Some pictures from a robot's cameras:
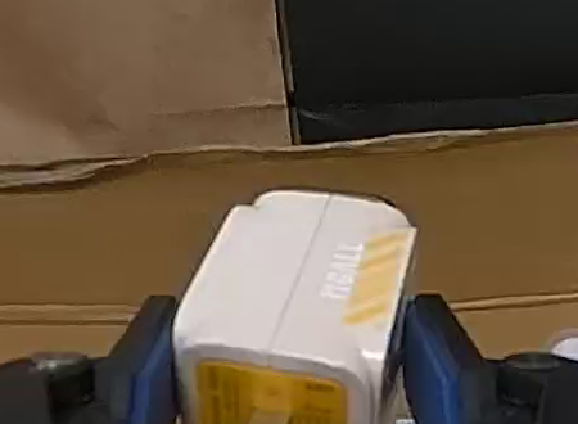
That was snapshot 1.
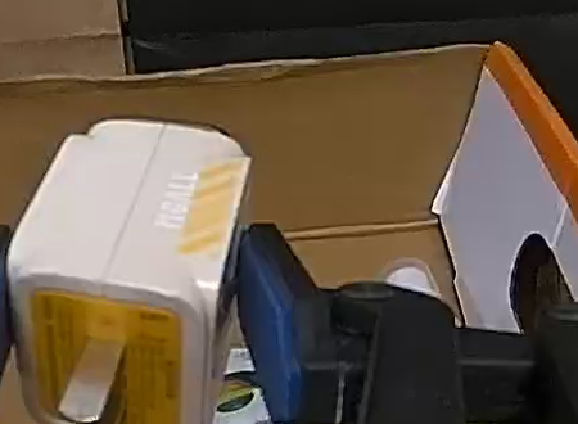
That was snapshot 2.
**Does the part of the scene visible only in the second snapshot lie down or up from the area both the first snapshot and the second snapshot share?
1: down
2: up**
1

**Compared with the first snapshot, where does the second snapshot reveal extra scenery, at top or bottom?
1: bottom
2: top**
1

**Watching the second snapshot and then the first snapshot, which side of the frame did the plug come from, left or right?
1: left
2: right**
1

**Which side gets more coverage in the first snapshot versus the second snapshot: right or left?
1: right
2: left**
2

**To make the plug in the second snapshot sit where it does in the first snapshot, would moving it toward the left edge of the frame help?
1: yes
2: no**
2

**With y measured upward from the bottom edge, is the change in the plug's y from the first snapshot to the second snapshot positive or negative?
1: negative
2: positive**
2

